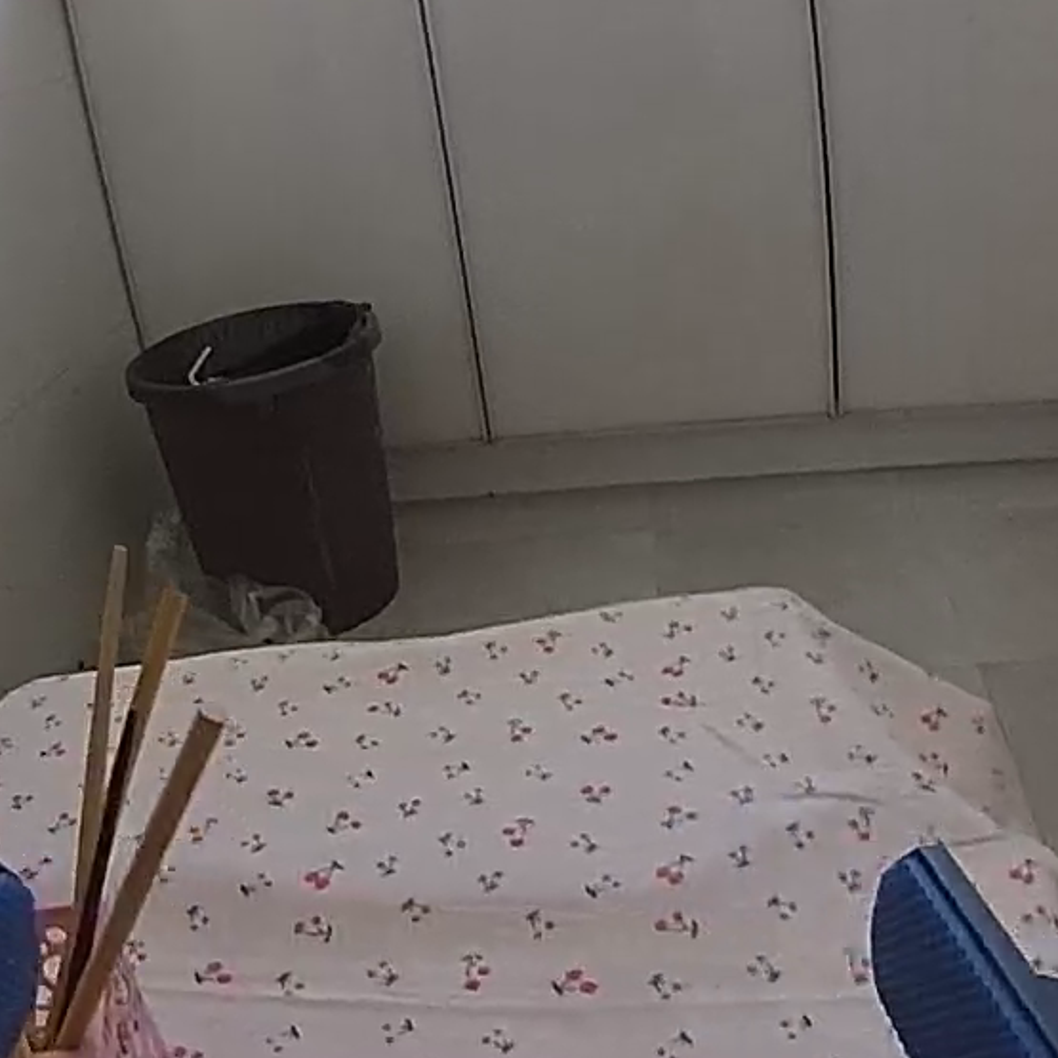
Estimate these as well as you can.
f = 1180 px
Would the dark bin located at (264, 397) need to be nudged right or left to be horizontally centred in the image?
1. right 2. left
1. right
Is the dark bin located at (264, 397) less than 5 in in width?
1. Yes 2. No
2. No
